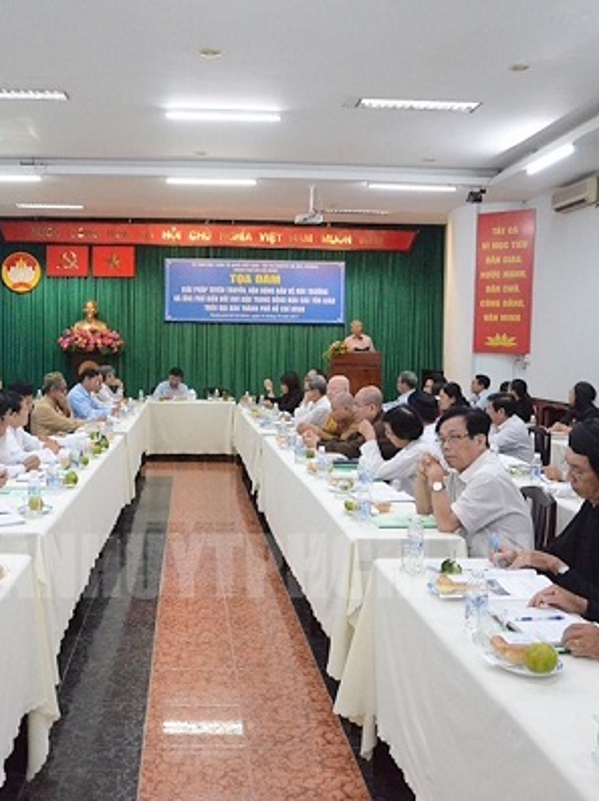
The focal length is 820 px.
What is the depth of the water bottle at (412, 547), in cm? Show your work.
Opposite edges: (413, 514), (412, 574)
Physical size ≈ 20.4 cm
Size in pixels = √((413 − 412)² + (574 − 514)²) = 60 px
Distance from the camera = focal length × physical size ÷ size in pixels = 820 × 20.4 ÷ 60 = 278.8 cm
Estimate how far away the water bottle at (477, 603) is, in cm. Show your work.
Opposite edges: (476, 571), (476, 644)
Physical size ≈ 19.4 cm
Size in pixels = 644 − 571 = 73 px
Distance from the camera = focal length × physical size ÷ size in pixels = 820 × 19.4 ÷ 73 = 217.9 cm
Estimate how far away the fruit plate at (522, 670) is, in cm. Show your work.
Opposite edges: (481, 658), (563, 669)
Physical size ≈ 19.1 cm
Size in pixels = √((563 − 481)² + (669 − 658)²) = 83 px
Distance from the camera = focal length × physical size ÷ size in pixels = 820 × 19.1 ÷ 83 = 188.7 cm
